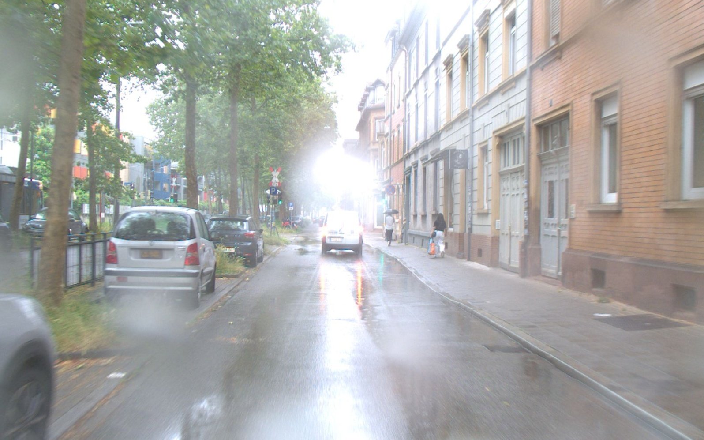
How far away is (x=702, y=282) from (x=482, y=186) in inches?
513

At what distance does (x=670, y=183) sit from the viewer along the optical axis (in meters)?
10.3

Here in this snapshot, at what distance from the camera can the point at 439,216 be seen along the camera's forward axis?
26.4m

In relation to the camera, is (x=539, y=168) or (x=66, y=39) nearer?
(x=66, y=39)

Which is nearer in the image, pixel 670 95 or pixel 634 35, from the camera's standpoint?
pixel 670 95

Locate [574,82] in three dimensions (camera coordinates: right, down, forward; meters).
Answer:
(4.44, -2.60, 14.25)

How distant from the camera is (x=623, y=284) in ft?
38.6

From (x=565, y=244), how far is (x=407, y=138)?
83.8ft

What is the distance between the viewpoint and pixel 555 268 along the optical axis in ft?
52.4

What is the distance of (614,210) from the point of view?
12312 millimetres

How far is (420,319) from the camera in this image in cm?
1090

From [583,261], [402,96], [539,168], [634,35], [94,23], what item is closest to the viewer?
[94,23]

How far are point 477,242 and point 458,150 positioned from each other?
10.5 feet

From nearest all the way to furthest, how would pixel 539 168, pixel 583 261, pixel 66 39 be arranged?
pixel 66 39 → pixel 583 261 → pixel 539 168

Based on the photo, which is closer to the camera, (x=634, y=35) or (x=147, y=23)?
(x=147, y=23)

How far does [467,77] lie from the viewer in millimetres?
24937

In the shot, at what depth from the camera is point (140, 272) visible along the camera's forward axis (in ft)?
36.4

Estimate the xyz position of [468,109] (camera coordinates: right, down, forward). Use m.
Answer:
(3.87, -3.51, 23.77)

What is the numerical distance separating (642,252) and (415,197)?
26.1 metres

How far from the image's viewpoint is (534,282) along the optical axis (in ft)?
50.9

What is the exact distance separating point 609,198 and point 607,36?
272 centimetres

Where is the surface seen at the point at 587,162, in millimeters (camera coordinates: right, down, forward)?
(4470, -1047, 13605)

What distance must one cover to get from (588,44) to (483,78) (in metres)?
8.75
